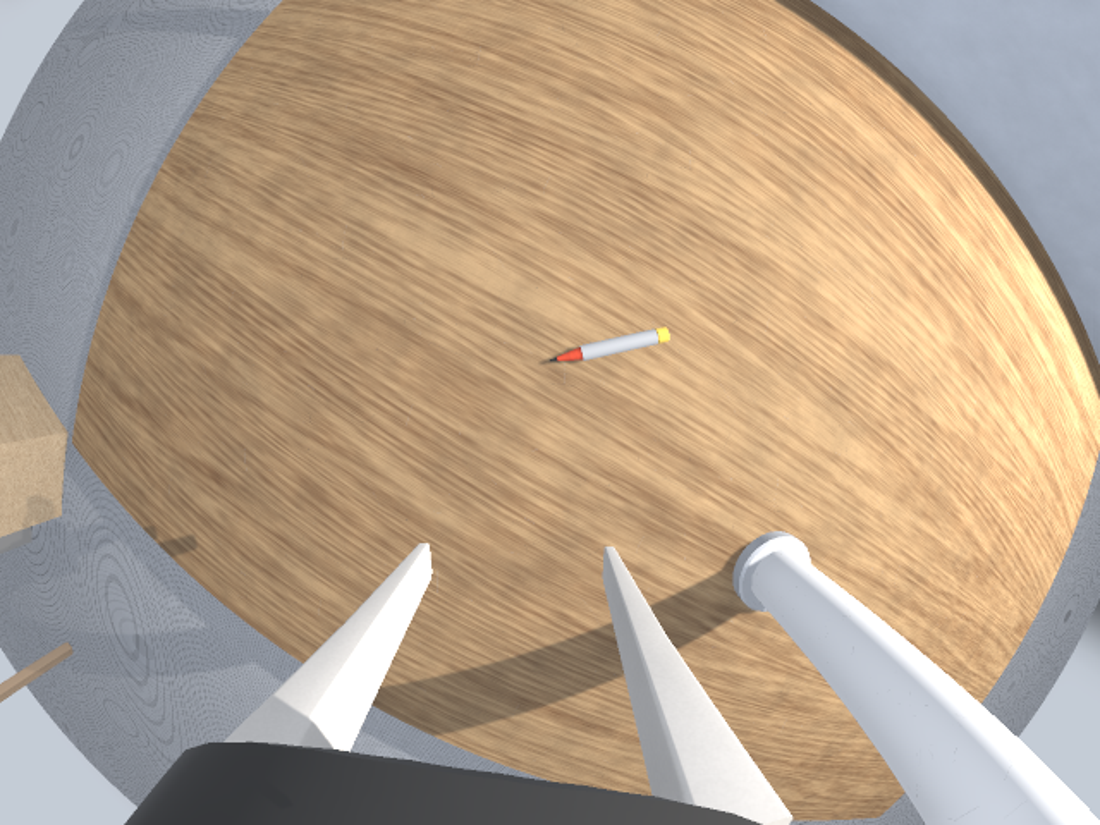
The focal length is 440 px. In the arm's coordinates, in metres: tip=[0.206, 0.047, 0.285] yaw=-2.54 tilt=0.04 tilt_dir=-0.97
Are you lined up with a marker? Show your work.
Marker: pixel (616, 346)
Spot straight below the gripper: (535, 440)
Error right in the picture ≈ 0.071 m
Error up in the picture ≈ 0.087 m
Picture right, in the arm's axes = (cos(yaw), sin(yaw)) = (cos(-2.54), sin(-2.54)) = (-0.824, -0.566)
Picture up, in the arm's axes = (-sin(yaw), cos(yaw)) = (0.566, -0.824)
Move = error right · picture right + error up · picture up = 0.071 · (-0.824, -0.566) + 0.087 · (0.566, -0.824) = (-0.009, -0.112) m
Goal = tip + move = (0.206, 0.047) + (-0.009, -0.112) = (0.197, -0.065) m
Distance to move = √((-0.009)² + (-0.112)²) = 0.112 m
Lined up (within 0.02 m)? 0.112 ≥ 0.02, so no
